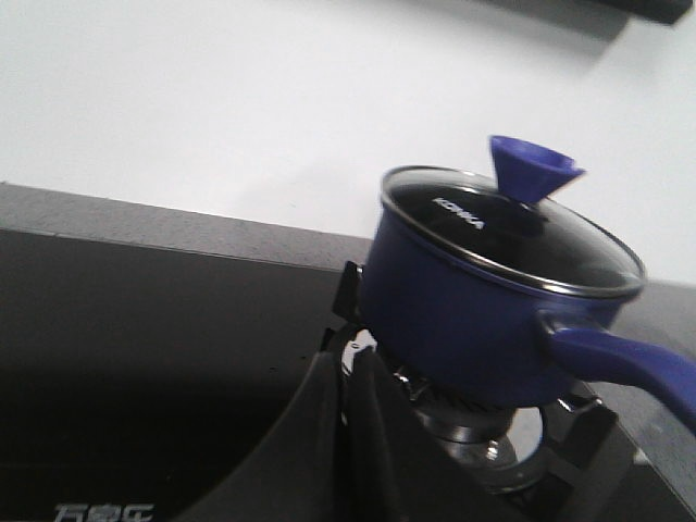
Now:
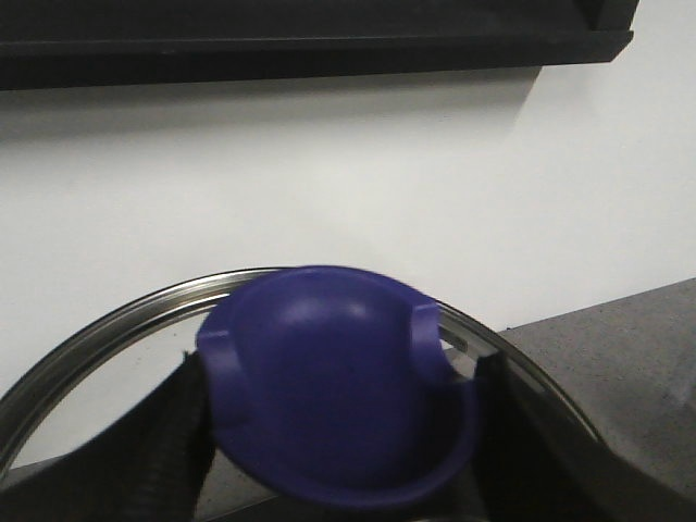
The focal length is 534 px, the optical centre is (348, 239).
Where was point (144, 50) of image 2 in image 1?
out of view
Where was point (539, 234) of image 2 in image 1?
[589, 182]
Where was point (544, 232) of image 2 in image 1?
[593, 182]
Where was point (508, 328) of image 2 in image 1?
hidden
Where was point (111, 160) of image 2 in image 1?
out of view
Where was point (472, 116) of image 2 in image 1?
[557, 53]
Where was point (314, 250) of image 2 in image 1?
[409, 121]
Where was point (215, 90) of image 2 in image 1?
out of view
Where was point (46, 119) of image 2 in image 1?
out of view
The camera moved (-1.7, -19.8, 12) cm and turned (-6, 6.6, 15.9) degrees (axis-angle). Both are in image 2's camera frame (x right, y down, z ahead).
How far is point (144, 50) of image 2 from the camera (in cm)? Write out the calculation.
Same point in image 1: out of view, so can't triangulate
Depth by eye ≈ 26.6 cm
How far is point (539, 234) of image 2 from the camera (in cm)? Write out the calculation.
Same point in image 1: (589, 182)
Lens distortion: small
Corrected for the turn = (589, 182) rotated by (6, -6.6, -15.9) degrees = (492, 74)
Shift in y = 74 − 234 = -160 px
Pixels from centre = 74 − 239 = -165 px
Depth = (focal length × move down − pixels from centre × move ahead) ÷ shift = (534 × (-19.8) − (-165) × 12) ÷ (-160) = (-10573.2 − (-1980)) ÷ (-160) = -8593.2 ÷ (-160) = 53.7 cm
